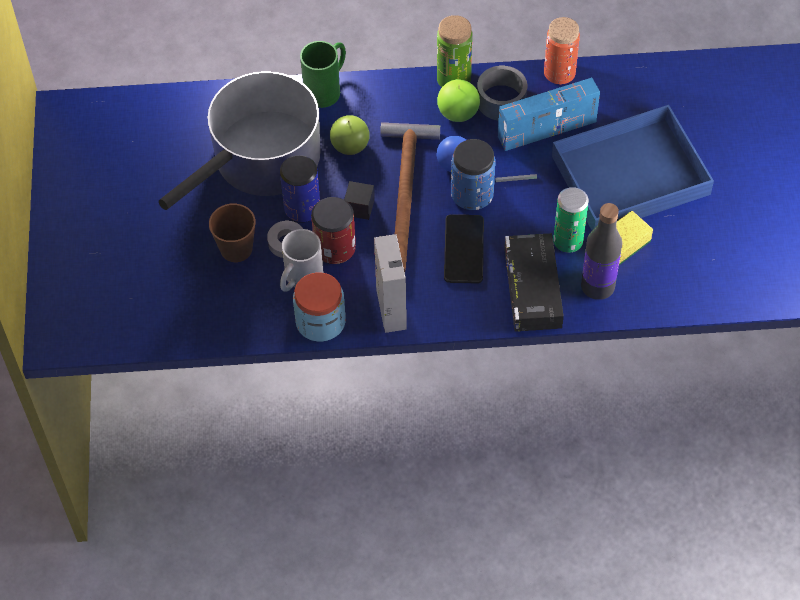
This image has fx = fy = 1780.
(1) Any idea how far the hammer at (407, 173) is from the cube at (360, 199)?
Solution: 0.11 meters.
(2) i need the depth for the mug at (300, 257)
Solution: 3.17 meters.
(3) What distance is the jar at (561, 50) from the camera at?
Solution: 3.29 meters.
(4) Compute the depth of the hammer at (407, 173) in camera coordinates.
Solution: 3.24 meters.
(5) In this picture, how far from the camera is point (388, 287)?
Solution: 2.97 meters.
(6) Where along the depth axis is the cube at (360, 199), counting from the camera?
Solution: 3.19 meters.
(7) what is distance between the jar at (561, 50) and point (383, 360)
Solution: 0.89 meters.
